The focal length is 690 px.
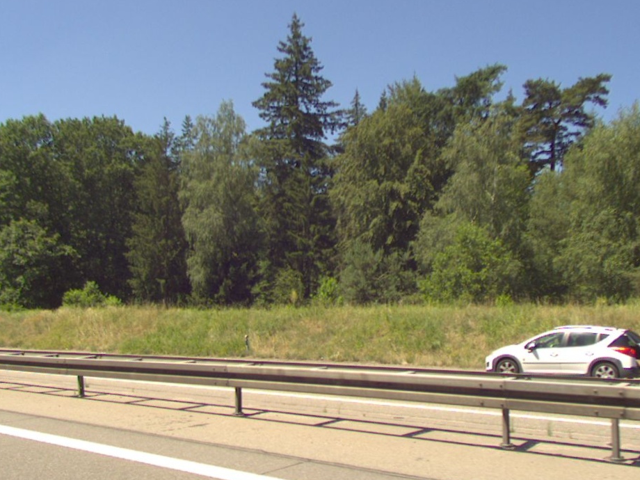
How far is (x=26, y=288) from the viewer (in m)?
71.7

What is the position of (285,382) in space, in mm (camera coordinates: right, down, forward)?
(-447, 1795, 8846)

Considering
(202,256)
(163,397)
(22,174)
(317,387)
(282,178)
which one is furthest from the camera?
(22,174)

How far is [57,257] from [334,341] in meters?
51.4

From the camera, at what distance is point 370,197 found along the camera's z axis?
54.2 metres

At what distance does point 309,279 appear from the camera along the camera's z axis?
6203 cm

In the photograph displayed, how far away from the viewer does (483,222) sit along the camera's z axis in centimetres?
4510

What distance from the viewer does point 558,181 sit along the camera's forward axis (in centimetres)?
4751

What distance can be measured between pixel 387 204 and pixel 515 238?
12.5 metres

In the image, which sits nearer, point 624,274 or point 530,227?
point 624,274

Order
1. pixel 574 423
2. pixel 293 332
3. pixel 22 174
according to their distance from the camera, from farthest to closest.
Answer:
pixel 22 174, pixel 293 332, pixel 574 423

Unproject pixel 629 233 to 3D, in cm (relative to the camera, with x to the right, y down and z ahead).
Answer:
(1744, -28, 4086)

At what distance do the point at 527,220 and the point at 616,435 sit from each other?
44606 millimetres

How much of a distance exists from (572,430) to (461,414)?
1901 millimetres

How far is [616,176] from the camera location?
3990 cm

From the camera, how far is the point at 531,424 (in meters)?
9.14

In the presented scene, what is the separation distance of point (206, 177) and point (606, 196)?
35.3 meters

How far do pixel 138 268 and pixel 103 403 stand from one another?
59333 mm

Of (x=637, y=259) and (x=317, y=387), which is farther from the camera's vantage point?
(x=637, y=259)

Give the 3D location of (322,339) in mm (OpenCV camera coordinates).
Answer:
(105, 4742, 34012)

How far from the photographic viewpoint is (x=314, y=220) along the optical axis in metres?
63.5

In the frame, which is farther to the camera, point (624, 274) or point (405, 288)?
point (405, 288)

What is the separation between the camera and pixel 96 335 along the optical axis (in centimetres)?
4532
